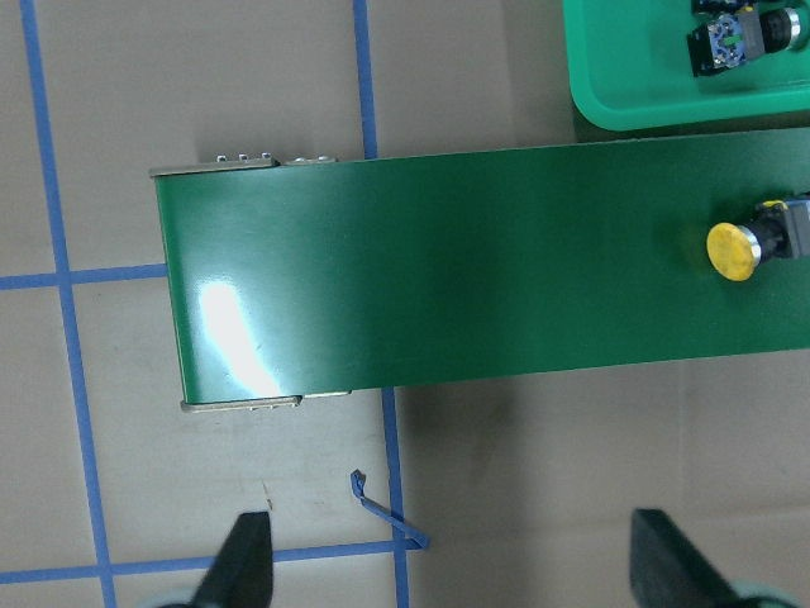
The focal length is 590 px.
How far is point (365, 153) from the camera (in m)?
0.44
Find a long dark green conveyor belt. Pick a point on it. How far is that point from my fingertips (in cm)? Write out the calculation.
Where the fingertips would meet: at (453, 517), depth ≈ 16.0 cm
Long dark green conveyor belt: at (482, 265), depth ≈ 38.3 cm
Ahead = object depth - fingertip depth = 38.3 - 16.0 = 22.3 cm
Right of the fingertips ≈ 3.6 cm
Down from the fingertips ≈ -8.3 cm
Straight-line distance = √(ahead² + right² + down²) = √(22.3² + 3.6² + (-8.3)²) = 24.1 cm
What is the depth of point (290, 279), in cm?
38.0
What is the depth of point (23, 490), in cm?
46.3
